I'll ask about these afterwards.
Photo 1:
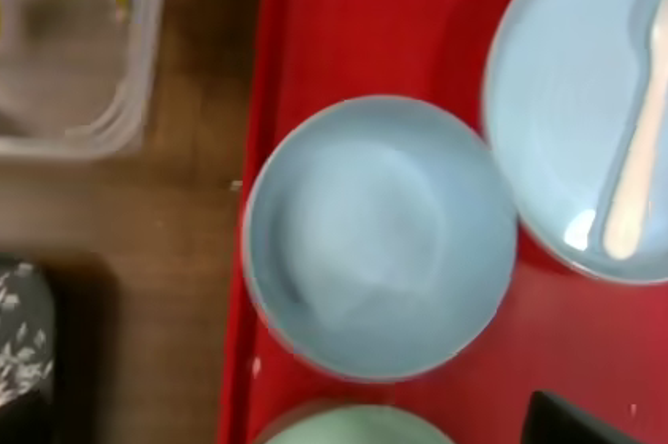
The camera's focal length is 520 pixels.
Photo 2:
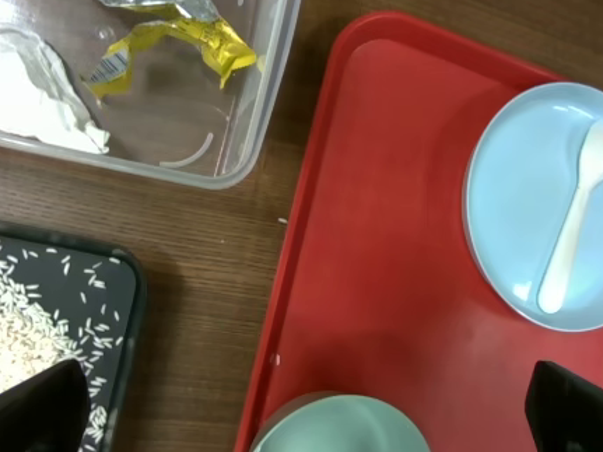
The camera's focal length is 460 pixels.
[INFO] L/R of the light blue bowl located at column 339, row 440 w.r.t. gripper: right
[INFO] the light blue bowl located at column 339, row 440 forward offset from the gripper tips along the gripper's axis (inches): 5.2
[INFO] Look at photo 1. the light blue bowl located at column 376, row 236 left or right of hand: right
